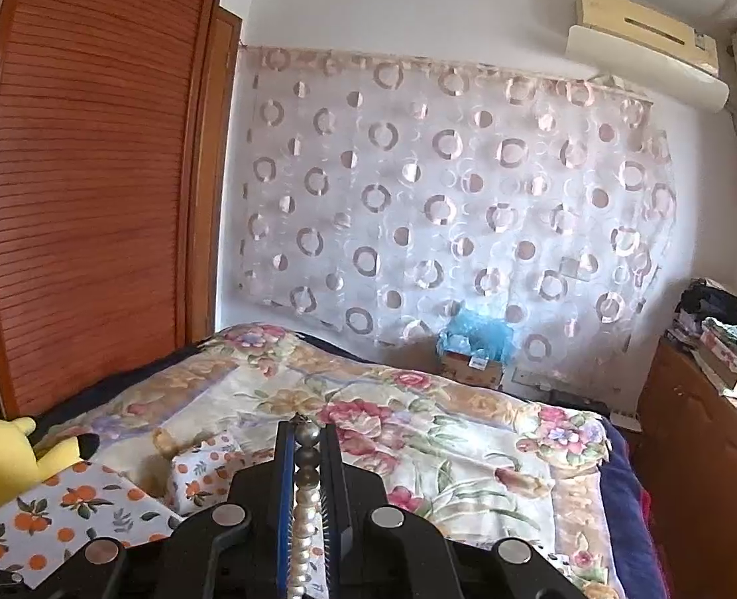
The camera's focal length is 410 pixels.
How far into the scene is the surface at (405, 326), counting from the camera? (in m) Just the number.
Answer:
2.11
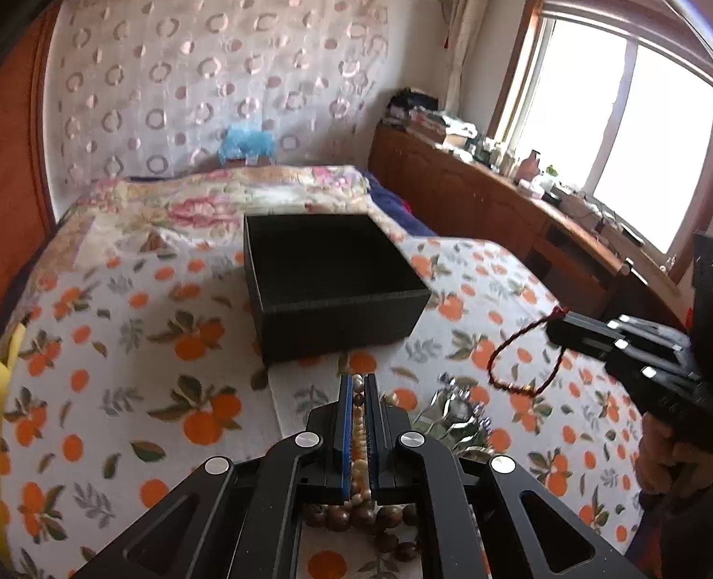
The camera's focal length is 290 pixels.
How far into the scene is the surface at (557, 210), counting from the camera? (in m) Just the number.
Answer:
1.22
